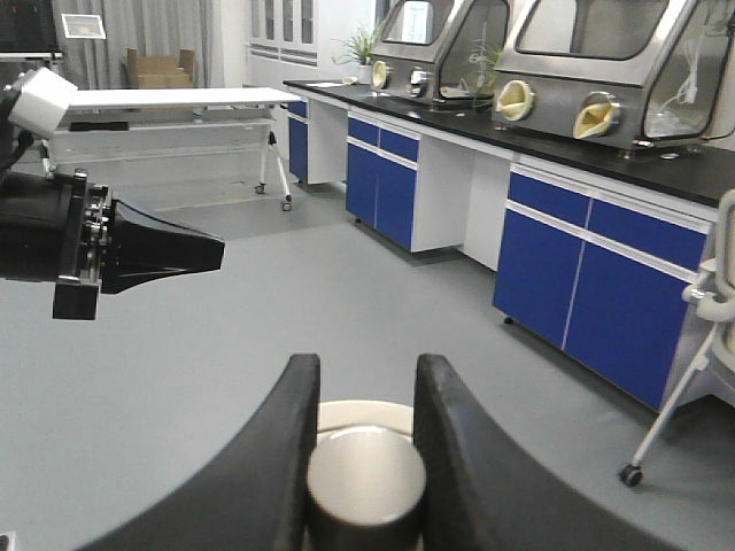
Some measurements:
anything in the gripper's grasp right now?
It looks like a rounded white object is between the two dark fingers.

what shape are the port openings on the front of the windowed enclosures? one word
Round

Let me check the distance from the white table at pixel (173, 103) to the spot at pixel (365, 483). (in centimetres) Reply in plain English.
Estimated: 348.1 centimetres.

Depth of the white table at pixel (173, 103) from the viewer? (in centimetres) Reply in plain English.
That's 325.8 centimetres.

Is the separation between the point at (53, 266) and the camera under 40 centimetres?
Yes.

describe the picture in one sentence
A lab-like room with a grey floor, blue and white cabinets under a black counter on the right, clear-windowed enclosures on top, a white table at the back and part of a black robotic gripper on the left.

